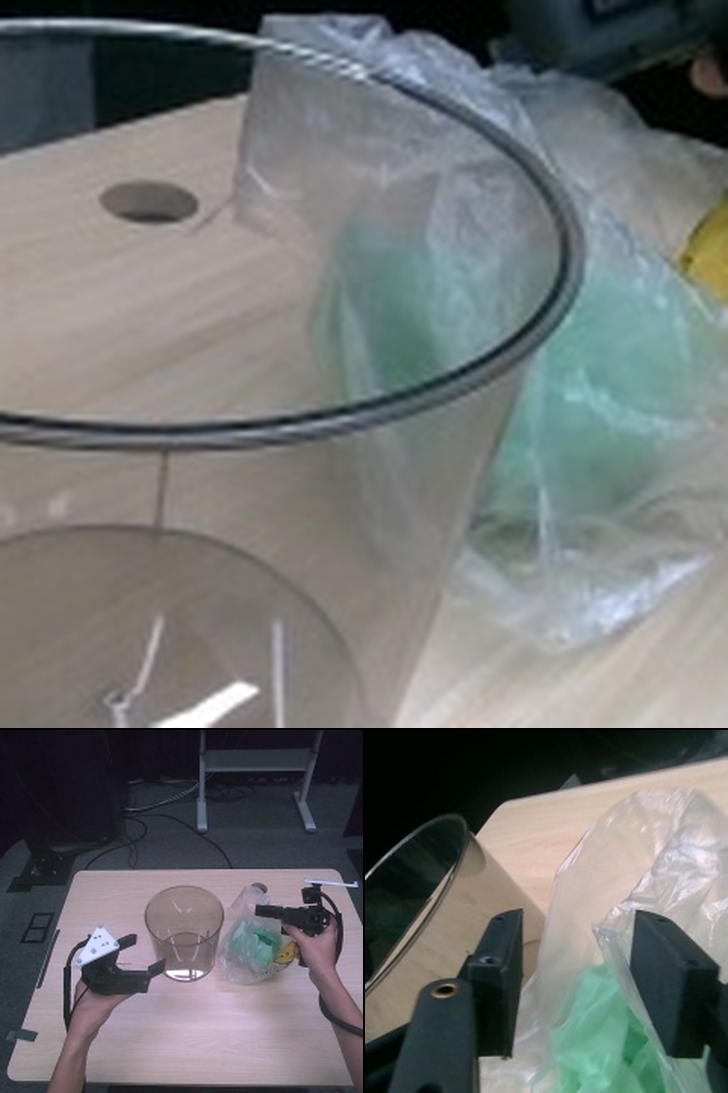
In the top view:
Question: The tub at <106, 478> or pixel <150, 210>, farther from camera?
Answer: Pixel <150, 210>.

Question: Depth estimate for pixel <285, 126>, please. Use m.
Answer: 0.26 metres.

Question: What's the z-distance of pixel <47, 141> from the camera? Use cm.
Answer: 25 centimetres.

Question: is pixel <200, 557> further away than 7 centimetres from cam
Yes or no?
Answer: Yes.

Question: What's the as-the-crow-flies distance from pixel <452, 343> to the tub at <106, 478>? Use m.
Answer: 0.10 metres.

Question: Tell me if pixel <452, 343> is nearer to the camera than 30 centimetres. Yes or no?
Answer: Yes.

